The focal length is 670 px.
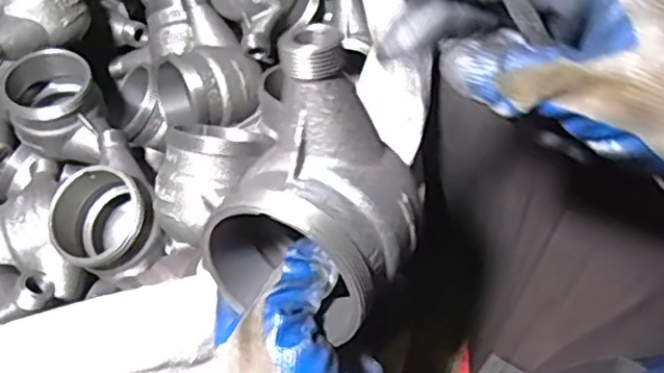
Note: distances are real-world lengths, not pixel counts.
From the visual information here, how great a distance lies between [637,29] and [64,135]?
1.632 feet

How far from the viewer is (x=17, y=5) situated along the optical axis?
0.59 m

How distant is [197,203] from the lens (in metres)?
0.45

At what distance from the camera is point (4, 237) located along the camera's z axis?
1.796 feet

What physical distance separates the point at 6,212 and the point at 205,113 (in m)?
0.18

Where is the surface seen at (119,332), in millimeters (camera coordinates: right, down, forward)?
(-123, 84, 386)

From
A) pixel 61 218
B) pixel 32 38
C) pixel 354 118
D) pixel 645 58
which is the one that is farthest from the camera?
pixel 32 38

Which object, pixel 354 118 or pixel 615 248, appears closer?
pixel 354 118

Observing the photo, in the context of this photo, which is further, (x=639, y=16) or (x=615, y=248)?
(x=615, y=248)

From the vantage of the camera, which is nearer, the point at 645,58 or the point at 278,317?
the point at 645,58

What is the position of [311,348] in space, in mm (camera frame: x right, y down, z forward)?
(-8, 66, 274)

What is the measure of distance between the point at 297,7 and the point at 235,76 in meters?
0.09

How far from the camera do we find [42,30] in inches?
23.80

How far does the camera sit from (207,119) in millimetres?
565

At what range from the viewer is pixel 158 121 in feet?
2.05

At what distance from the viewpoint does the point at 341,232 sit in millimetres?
262

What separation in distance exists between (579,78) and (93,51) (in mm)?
589

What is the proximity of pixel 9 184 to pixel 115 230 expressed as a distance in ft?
0.46

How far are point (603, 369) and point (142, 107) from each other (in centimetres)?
46.6

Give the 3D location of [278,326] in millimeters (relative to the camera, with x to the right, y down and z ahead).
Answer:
(-22, 58, 278)

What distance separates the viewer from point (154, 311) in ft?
1.27

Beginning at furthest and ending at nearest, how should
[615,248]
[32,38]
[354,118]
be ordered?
[32,38] > [615,248] > [354,118]

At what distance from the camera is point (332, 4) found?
0.62 metres
